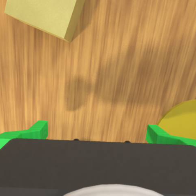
- how far away is the surface at (159, 10) from the camera in this shot
No need to be exact. Don't use digits.
- Six inches
- What is the distance between the camera and the surface at (87, 78)? No need to be exact. Don't use digits.
- Six inches
- How far is the surface at (127, 128) from me, looking through this camera? No need to be exact. Don't use digits.
- Seven inches
- What distance is the surface at (72, 54) from the camera at? No need to be exact. Don't use digits.
- Six inches
- Give me the range from the camera to the surface at (181, 132). No need to be exact. Don't use digits.
- Seven inches
